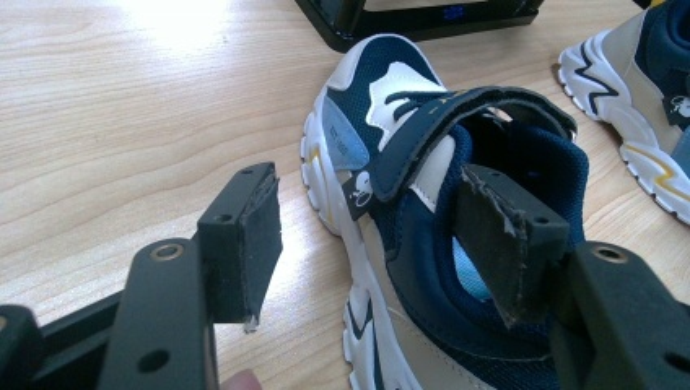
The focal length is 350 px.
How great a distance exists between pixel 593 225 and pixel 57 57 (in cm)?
35.4

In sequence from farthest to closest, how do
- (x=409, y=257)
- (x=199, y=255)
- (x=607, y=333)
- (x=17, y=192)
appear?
1. (x=17, y=192)
2. (x=409, y=257)
3. (x=199, y=255)
4. (x=607, y=333)

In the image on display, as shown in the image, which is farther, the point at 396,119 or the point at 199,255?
the point at 396,119

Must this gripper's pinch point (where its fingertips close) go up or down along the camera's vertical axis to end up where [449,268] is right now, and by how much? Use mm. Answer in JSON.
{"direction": "down", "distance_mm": 25}

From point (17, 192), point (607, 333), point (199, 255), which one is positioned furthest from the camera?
point (17, 192)

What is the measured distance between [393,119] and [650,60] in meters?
0.26

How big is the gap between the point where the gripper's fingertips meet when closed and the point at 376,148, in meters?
0.04

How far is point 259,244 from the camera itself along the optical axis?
8.9 cm

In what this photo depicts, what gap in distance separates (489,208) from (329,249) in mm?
109

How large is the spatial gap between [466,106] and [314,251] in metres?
0.10

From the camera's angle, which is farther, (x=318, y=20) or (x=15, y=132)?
(x=318, y=20)

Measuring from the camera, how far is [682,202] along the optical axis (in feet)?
0.89

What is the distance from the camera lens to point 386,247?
0.13m

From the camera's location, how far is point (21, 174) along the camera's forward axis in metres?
0.16

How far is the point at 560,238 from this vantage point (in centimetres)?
7.1

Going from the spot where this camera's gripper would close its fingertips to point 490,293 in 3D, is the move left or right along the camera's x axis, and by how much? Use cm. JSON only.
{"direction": "right", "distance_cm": 3.1}

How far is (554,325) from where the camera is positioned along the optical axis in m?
0.07

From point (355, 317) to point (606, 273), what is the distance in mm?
109

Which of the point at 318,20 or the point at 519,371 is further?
the point at 318,20

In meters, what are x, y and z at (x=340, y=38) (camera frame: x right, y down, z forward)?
(-0.003, -0.115, 0.257)

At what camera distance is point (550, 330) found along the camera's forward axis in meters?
0.07

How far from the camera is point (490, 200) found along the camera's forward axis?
0.08m

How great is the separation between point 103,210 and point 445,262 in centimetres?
15.2

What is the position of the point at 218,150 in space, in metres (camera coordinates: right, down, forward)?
(-0.069, -0.025, 0.193)

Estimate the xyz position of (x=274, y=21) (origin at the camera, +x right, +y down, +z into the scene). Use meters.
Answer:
(-0.052, -0.128, 0.260)

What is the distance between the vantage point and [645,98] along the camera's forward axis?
28.2 centimetres

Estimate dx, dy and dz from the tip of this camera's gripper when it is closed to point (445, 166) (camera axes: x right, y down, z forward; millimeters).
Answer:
(24, -3, -8)
